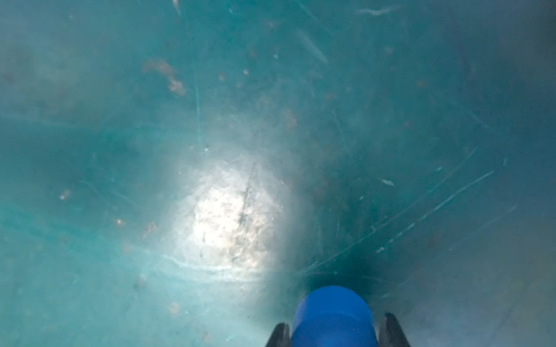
Camera-to-spot at x=292, y=23 range? Use a full sentence.
Answer: The depth of the spot at x=292, y=23 is 9.4 cm.
In this picture, how far from the camera is the spot at x=124, y=220? Use a full sentence.
Answer: The camera is separated from the spot at x=124, y=220 by 11.6 cm.
What's the spatial distance between the spot at x=124, y=220 and the spot at x=4, y=231? Use a full sentence.
Answer: A string stretched from the spot at x=124, y=220 to the spot at x=4, y=231 would measure 4.7 cm.
The spot at x=103, y=186 is how far from the spot at x=84, y=66? Use a full sentence.
Answer: The segment joining the spot at x=84, y=66 and the spot at x=103, y=186 has a length of 3.9 cm.
For this image, determine the depth of the spot at x=84, y=66. Use a full sentence.
Answer: The spot at x=84, y=66 lies at roughly 10.9 cm from the camera.
The spot at x=455, y=36 and the spot at x=36, y=135: distance? Use a full sentence.
Answer: Measured point to point, the spot at x=455, y=36 and the spot at x=36, y=135 are 14.7 cm apart.
Guess how far the spot at x=103, y=186 is from the lens. Use a full sentence.
Answer: The spot at x=103, y=186 has a depth from the camera of 11.6 cm.
Could you check which is nearer to the camera, the spot at x=455, y=36 or the spot at x=4, y=231? Use a full sentence.
Answer: For the spot at x=455, y=36 versus the spot at x=4, y=231, closer to the camera is the spot at x=455, y=36.
